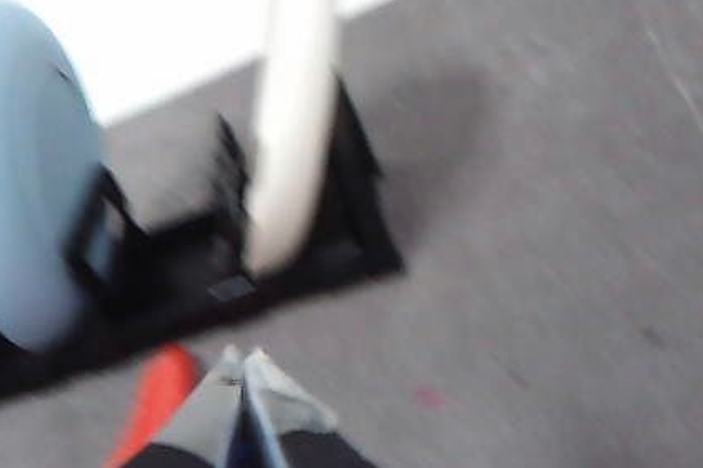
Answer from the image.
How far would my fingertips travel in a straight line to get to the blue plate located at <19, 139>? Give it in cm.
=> 26.9 cm.
